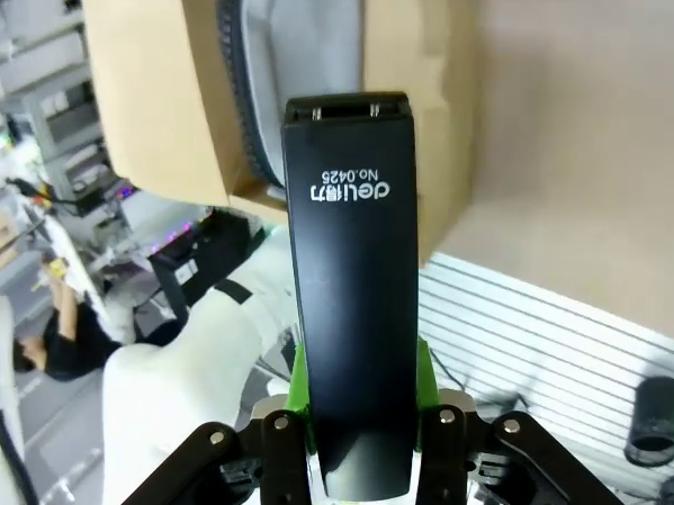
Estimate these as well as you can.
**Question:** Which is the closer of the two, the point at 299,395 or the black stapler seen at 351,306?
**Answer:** The black stapler seen at 351,306.

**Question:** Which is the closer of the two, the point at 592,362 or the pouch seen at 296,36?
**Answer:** The pouch seen at 296,36.

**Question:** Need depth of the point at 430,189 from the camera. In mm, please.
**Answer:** 234 mm.

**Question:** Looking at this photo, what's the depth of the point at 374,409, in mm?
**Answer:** 104 mm.

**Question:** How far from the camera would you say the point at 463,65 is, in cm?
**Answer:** 21.2 cm.

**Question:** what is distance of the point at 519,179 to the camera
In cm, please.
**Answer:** 27.3 cm.

